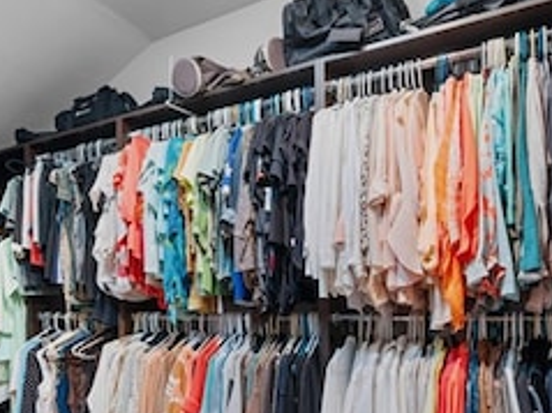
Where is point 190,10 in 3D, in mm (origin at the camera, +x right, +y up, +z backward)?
(-487, 1001, -2899)

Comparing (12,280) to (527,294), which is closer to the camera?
(527,294)

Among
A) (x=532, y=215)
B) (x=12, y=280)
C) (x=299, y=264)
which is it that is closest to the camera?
(x=532, y=215)

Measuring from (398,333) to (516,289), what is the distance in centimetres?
61

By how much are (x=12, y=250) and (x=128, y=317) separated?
0.86m

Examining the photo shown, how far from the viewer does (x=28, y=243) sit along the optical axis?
2.53 m

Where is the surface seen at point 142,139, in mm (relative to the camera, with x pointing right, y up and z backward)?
(-626, 274, -2333)

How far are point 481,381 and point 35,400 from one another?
2.04 metres

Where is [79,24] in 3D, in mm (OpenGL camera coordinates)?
(-1092, 949, -2869)

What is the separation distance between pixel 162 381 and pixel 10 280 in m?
1.28

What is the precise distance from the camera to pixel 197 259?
2.00m

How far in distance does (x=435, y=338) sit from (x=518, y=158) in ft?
2.24

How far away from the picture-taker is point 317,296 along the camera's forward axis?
191 centimetres

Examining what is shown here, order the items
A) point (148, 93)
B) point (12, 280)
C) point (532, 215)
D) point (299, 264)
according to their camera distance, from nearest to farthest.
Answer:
1. point (532, 215)
2. point (299, 264)
3. point (12, 280)
4. point (148, 93)

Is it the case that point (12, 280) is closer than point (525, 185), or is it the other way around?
point (525, 185)

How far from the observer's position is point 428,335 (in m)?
1.90

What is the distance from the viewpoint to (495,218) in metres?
1.54

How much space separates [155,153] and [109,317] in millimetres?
813

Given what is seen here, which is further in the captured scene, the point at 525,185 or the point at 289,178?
the point at 289,178

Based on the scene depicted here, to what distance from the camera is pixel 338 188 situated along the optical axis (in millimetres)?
1766

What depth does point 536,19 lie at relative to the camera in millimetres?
1889

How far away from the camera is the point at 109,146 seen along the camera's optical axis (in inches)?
103

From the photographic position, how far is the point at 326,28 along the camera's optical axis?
6.98ft
